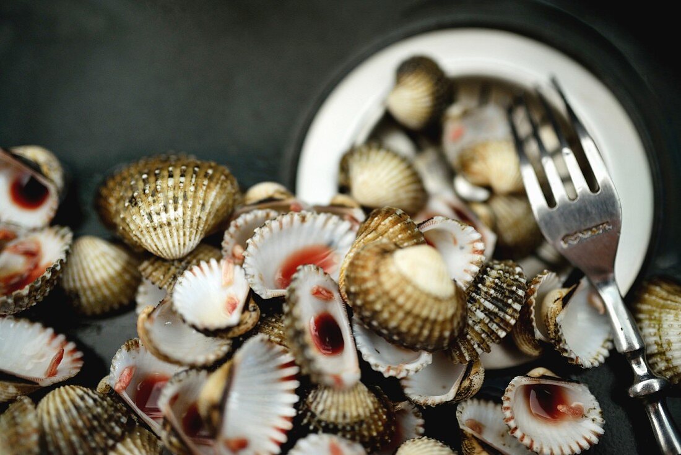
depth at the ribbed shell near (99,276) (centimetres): 20
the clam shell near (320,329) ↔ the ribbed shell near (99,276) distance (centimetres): 8
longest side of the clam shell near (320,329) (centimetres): 3
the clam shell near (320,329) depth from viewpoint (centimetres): 17
